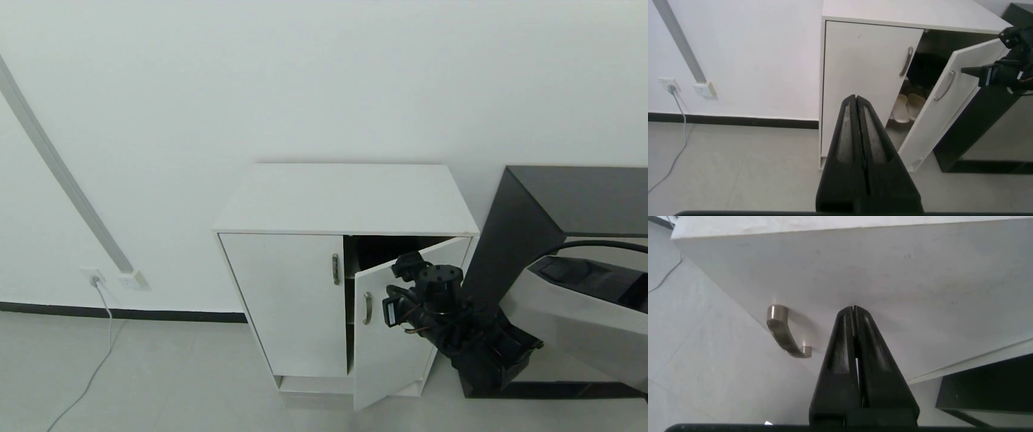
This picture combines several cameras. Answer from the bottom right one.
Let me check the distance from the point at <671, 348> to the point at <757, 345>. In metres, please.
Estimated: 0.486 metres.
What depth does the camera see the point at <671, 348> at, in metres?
Roughly 1.053 metres from the viewpoint.
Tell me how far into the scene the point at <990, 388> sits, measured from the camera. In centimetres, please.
About 58.0 centimetres.
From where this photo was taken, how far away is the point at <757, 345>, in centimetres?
The camera is 102.6 centimetres from the point at <757, 345>.
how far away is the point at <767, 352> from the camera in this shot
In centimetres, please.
Close to 100.3 centimetres.
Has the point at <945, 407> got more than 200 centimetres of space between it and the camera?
nope
